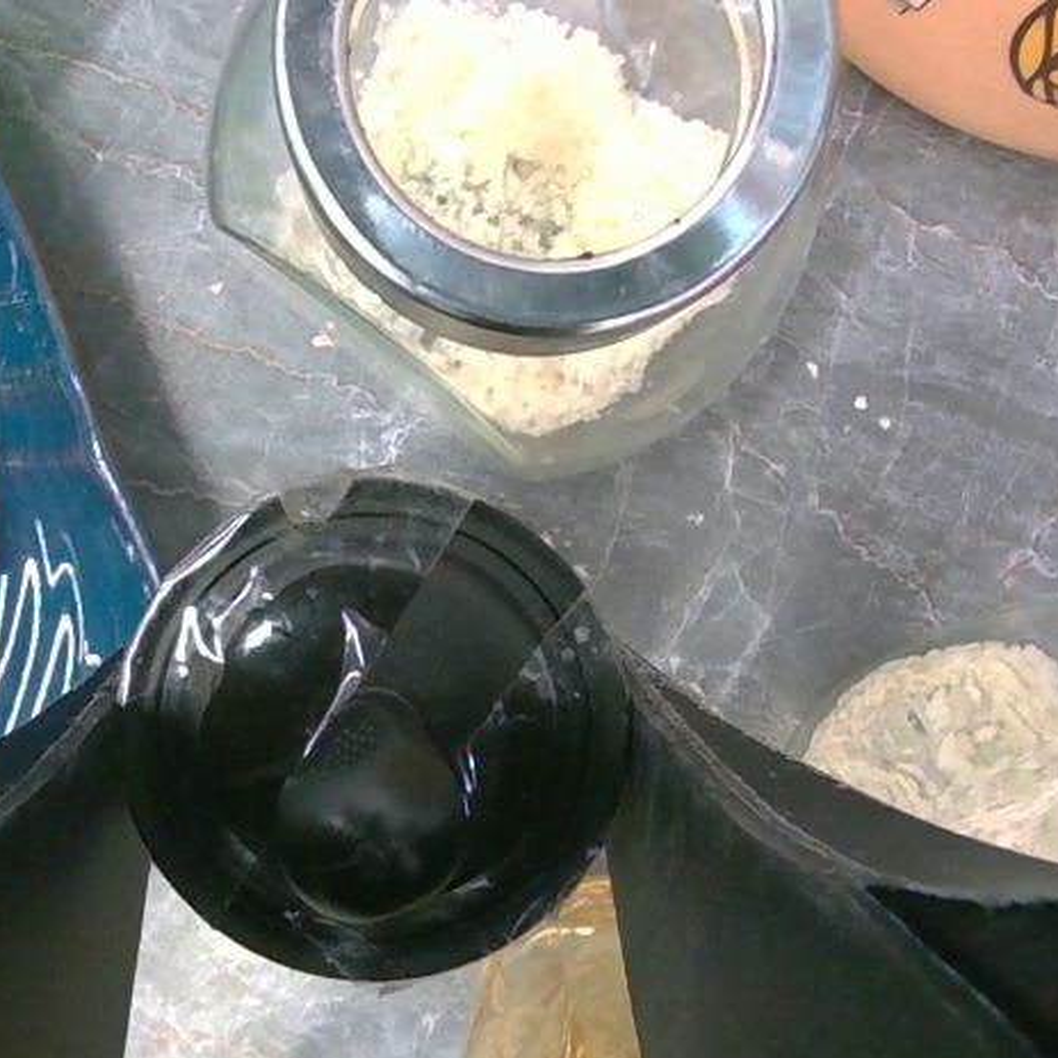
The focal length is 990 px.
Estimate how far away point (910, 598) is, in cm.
22.6
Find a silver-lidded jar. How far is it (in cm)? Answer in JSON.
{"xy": [518, 169], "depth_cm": 20.4}
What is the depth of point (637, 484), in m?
0.225
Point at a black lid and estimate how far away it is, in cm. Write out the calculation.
Location: (377, 701)
Endpoints: (128, 729), (628, 729)
Span in the image = 628 - 128 = 500 px
True span ~ 5.9 cm
Distance from the camera = focal length * true span / span in the image = 990 * 5.9 / 500 = 11.7 cm
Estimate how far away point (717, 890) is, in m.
0.089
